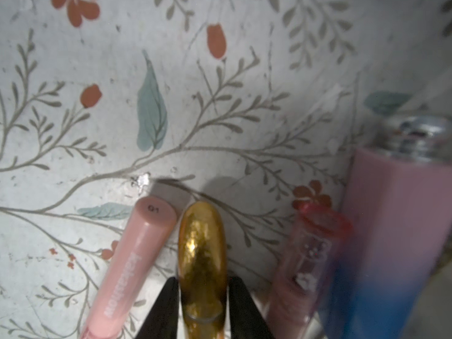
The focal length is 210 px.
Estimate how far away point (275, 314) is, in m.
0.08
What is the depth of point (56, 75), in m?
0.08
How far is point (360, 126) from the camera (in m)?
0.07
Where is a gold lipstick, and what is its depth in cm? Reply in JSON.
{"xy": [202, 241], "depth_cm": 7.7}
